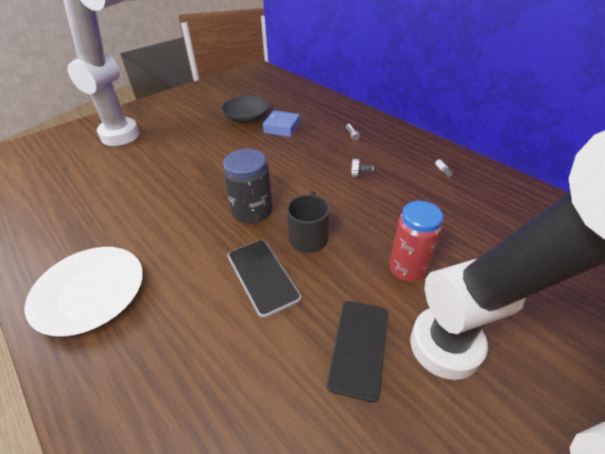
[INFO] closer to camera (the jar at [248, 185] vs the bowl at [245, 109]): The jar
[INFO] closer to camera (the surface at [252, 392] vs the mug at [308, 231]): The surface at [252, 392]
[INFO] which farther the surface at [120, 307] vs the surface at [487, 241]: The surface at [487, 241]
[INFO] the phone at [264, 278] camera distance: 24.2 in
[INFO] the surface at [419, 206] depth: 21.9 in
